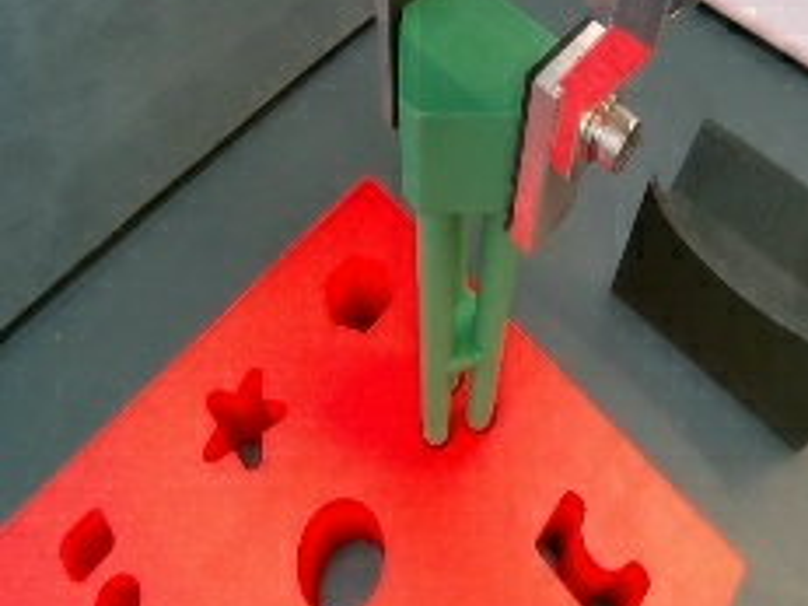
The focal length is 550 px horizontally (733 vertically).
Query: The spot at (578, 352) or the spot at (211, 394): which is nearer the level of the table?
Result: spot at (578, 352)
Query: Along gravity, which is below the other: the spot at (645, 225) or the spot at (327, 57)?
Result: spot at (327, 57)
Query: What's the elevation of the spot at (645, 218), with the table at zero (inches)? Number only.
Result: 2
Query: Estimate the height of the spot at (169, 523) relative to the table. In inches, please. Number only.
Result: 2
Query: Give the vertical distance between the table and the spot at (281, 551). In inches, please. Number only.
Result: 2
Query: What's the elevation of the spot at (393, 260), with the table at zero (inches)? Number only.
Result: 2
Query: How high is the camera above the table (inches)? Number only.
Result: 11
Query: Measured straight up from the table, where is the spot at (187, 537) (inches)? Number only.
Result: 2
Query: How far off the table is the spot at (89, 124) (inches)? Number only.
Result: 2
